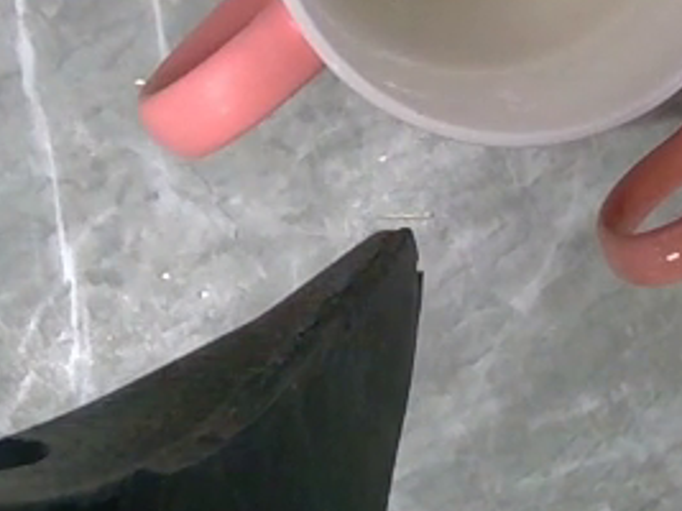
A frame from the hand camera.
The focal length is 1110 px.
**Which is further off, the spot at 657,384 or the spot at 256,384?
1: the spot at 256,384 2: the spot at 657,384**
2

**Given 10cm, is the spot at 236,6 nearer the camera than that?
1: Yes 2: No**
2

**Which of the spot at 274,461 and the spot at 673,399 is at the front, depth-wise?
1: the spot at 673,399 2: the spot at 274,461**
2

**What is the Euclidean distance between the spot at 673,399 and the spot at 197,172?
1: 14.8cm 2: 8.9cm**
1

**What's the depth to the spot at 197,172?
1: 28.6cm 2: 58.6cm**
1

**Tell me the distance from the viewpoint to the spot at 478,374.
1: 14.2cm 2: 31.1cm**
2

